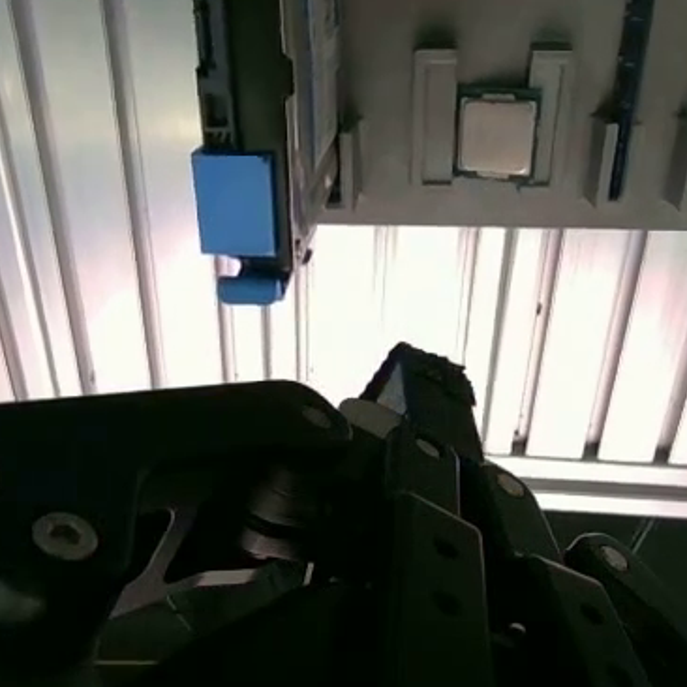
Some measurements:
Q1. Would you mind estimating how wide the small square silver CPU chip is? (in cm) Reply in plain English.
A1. Measured across, the small square silver CPU chip comes to 3cm.

